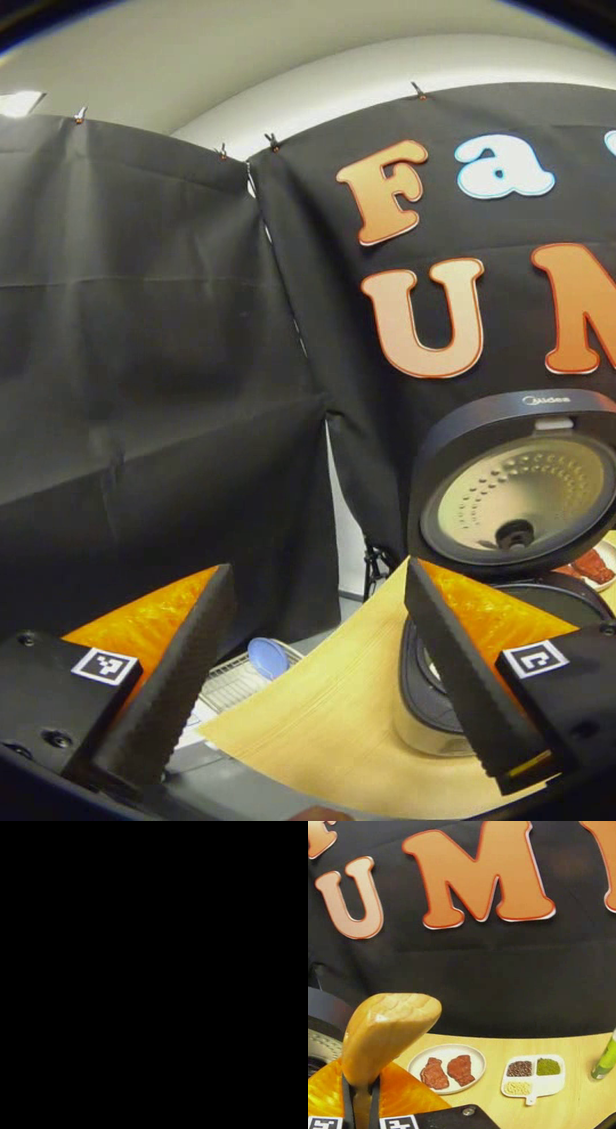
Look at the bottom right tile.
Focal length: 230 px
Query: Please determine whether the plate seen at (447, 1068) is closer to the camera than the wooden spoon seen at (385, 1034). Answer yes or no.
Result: no
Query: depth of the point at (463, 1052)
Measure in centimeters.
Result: From where the picture was taken, the point at (463, 1052) is about 62.7 centimeters away.
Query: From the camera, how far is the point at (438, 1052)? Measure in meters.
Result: From the viewpoint of this photo, the point at (438, 1052) is 0.632 meters away.
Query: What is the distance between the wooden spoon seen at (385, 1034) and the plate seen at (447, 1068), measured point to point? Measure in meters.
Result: In the real scene, the wooden spoon seen at (385, 1034) and the plate seen at (447, 1068) are separated by 0.546 meters, point to point.
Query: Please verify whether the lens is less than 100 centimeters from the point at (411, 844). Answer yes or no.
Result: yes
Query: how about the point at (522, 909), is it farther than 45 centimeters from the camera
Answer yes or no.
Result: yes
